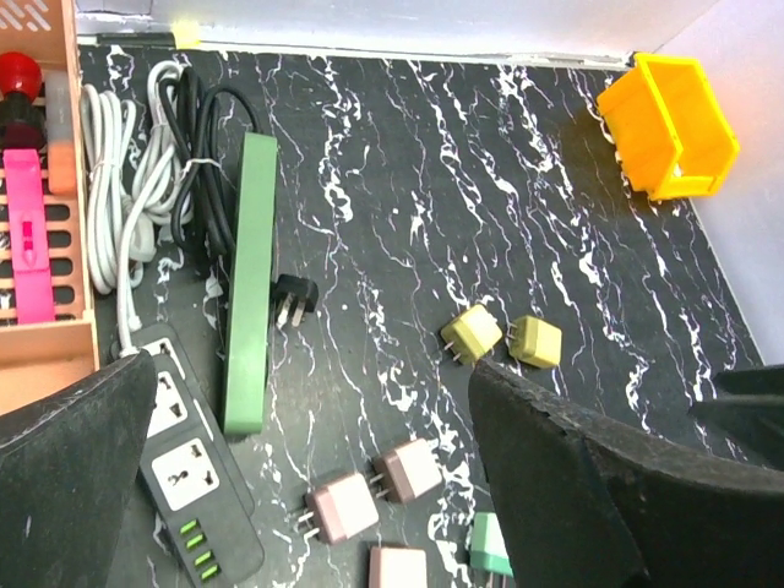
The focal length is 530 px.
Q1. Any idea how wide the long green plastic power strip is? Answer in cm. A rough figure will do. Leave out the unit.
A1. 3

Q2. Give me the depth of the plug @ (472, 333). Answer in cm. A rough figure will do. Leave out the unit.
A2. 50

